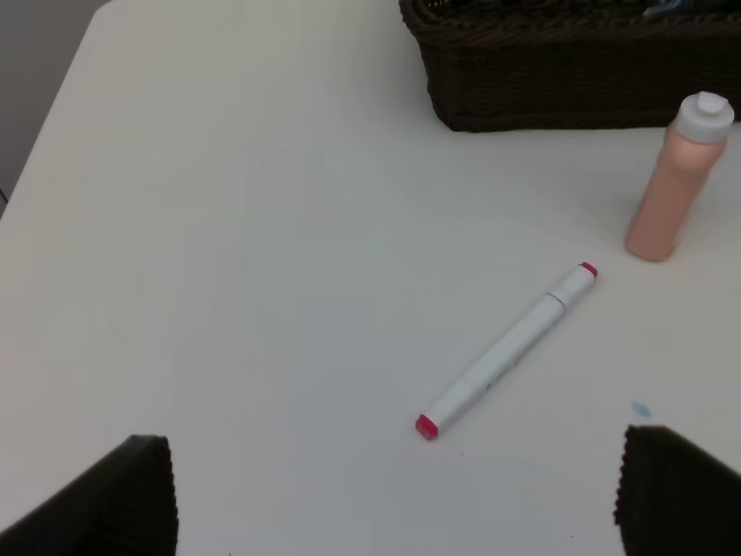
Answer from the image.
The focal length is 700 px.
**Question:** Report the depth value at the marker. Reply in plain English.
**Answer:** Its depth is about 15.1 inches.

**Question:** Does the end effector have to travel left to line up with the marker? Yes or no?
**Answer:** no

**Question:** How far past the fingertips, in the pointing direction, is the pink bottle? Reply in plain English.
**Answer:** 10.3 inches in the pointing direction.

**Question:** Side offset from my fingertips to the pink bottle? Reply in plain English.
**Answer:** My estimate is 6.2 inches to the right.

